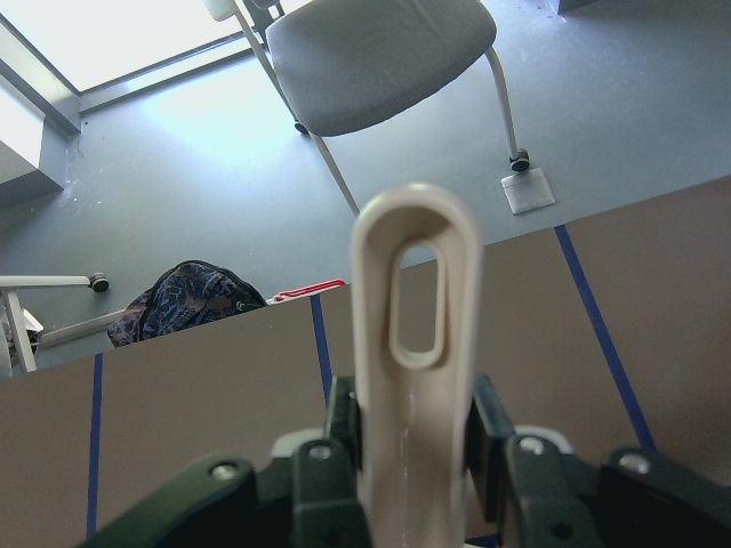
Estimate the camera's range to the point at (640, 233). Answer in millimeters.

462 millimeters

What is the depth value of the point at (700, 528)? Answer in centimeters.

8.6 centimeters

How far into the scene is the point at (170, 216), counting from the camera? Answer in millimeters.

1657 millimeters

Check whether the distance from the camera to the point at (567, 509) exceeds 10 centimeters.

No

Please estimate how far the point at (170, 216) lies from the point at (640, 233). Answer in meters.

1.481 meters

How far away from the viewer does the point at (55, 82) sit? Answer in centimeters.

192.0 centimeters

